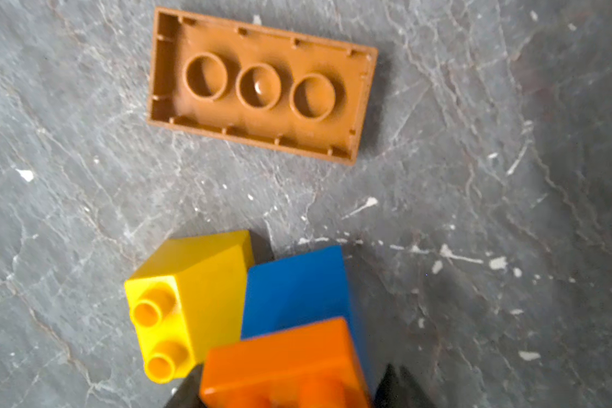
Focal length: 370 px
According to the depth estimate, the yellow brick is 10.9 cm from the camera.
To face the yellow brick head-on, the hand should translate 3.5 cm to the left and 1.0 cm up.
